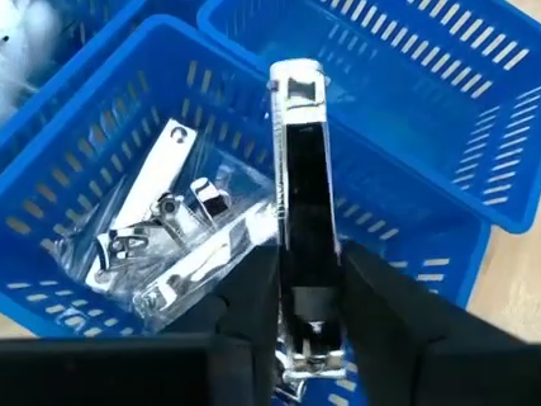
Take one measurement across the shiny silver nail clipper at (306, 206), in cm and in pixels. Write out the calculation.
True span ≈ 7.7 cm
Edge pixels: (304, 58), (309, 378)
Span in the image = √((309 − 304)² + (378 − 58)²) = 320 px
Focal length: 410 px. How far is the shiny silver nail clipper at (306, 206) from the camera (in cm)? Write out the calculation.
Depth = focal length × true span ÷ span in the image = 410 × 7.7 ÷ 320 = 9.9 cm
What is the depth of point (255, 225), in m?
0.167
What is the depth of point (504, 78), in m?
0.217
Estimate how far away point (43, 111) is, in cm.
13.3
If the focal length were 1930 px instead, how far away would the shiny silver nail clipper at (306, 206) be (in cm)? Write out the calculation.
Depth = focal length × true span ÷ span in the image = 1930 × 7.7 ÷ 320 = 46.4 cm
